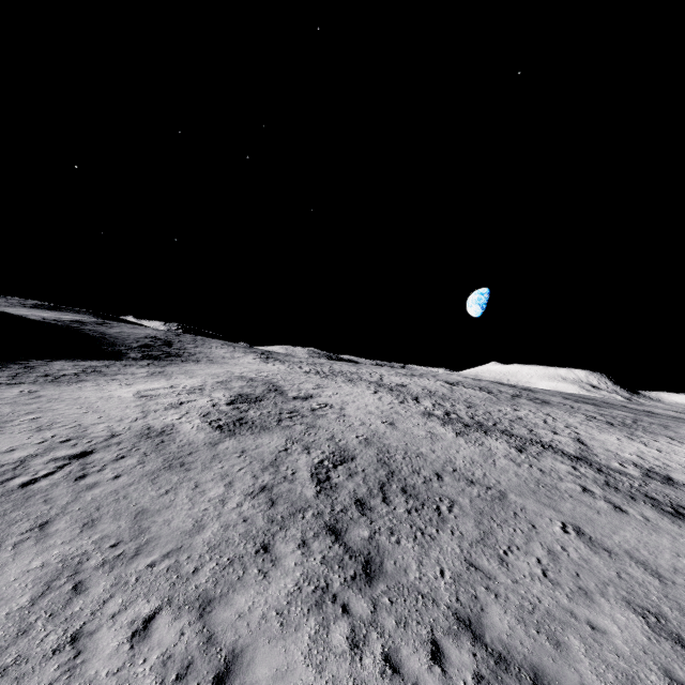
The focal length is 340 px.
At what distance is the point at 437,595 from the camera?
8406 millimetres

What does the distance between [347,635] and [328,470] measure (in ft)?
25.2

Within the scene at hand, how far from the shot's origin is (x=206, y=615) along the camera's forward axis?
7.09 metres

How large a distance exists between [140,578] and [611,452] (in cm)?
2723

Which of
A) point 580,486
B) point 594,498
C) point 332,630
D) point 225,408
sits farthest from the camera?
point 225,408

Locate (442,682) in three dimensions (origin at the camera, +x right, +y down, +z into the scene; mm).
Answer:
(1856, 6302, 6352)

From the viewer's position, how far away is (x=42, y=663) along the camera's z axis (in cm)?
581

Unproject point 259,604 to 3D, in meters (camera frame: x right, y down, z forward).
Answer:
(-1.83, 5.76, 7.54)

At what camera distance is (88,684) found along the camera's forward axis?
559 centimetres

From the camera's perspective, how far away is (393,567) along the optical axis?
9.20m

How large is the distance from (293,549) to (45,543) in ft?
20.1

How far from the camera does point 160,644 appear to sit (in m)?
6.37

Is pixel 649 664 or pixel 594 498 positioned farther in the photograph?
pixel 594 498

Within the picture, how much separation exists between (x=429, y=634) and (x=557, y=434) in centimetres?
2432

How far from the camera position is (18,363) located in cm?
2969

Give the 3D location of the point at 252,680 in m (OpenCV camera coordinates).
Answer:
(-1.58, 5.90, 5.98)

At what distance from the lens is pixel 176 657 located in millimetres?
6184

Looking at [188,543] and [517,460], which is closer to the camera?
[188,543]

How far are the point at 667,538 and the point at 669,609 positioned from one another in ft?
15.4

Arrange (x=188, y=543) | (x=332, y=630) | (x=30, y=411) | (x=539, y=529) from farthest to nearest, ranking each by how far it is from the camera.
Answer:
(x=30, y=411) → (x=539, y=529) → (x=188, y=543) → (x=332, y=630)

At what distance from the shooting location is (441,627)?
751 centimetres

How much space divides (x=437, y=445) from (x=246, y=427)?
1094 centimetres

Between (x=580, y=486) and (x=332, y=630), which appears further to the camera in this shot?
(x=580, y=486)
